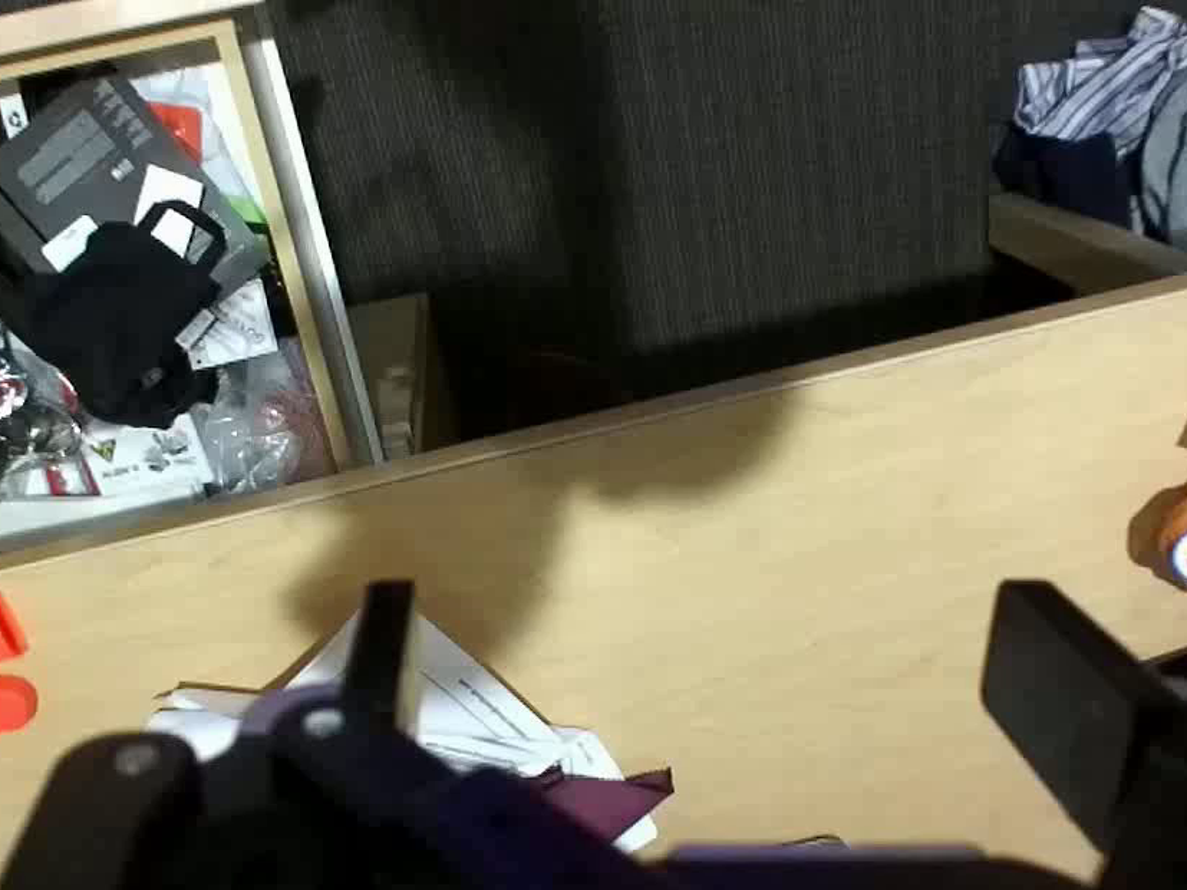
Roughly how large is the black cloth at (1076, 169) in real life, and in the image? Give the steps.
True span ≈ 14.3 cm
Opposite edges: (1002, 146), (1127, 185)
Span in the image = √((1127 - 1002)² + (185 - 146)²) = 131 px
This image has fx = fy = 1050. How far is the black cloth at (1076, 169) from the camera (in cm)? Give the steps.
Distance = focal length × true span / span in the image = 1050 × 14.3 / 131 = 114.6 cm
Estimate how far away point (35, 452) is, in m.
0.768
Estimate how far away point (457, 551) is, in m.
0.634
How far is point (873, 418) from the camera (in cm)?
61.0
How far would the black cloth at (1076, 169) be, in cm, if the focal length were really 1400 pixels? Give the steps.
Distance = focal length × true span / span in the image = 1400 × 14.3 / 131 = 152.8 cm
